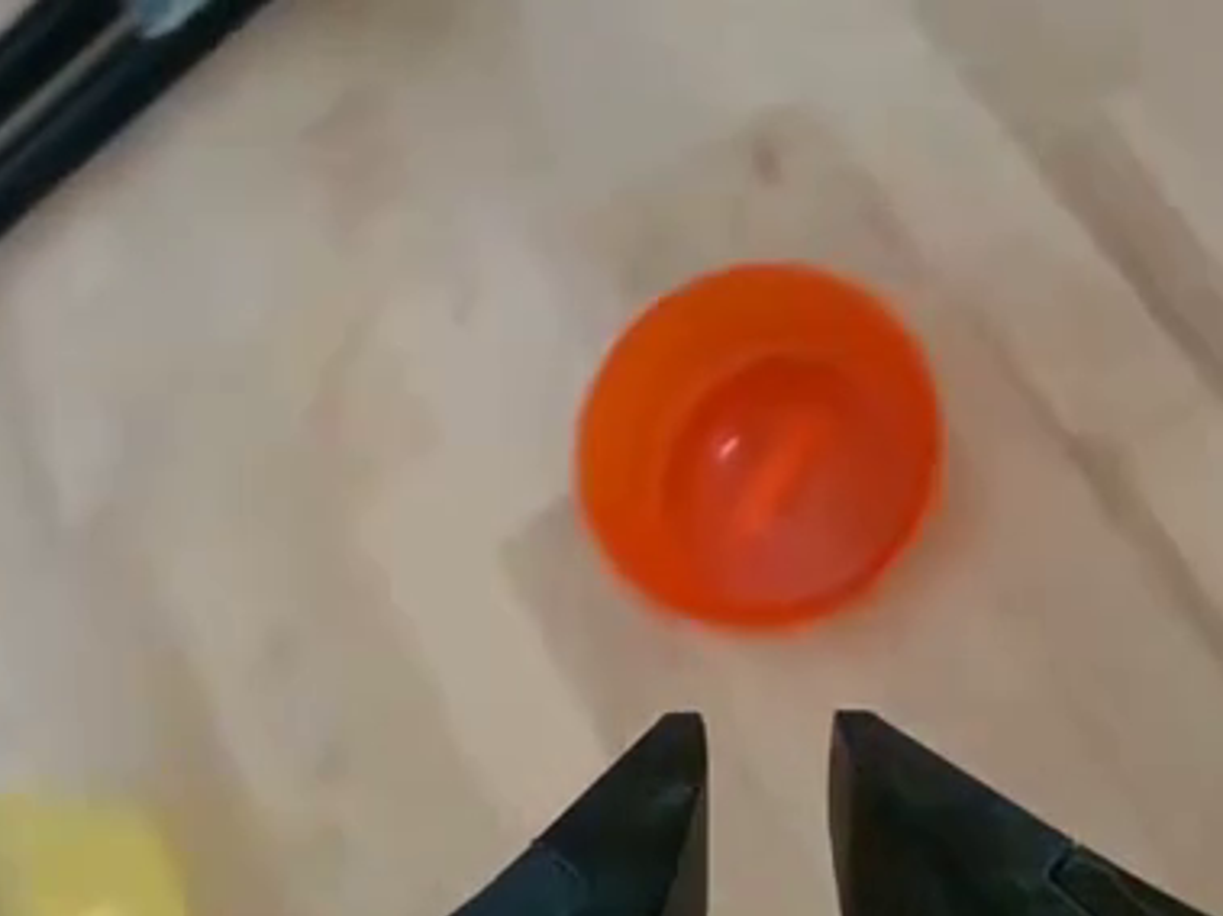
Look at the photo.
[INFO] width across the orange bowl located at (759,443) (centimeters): 12.1
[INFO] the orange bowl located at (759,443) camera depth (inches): 14.7
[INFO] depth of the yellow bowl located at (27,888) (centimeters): 42.3
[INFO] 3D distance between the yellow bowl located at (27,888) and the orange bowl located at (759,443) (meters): 0.347
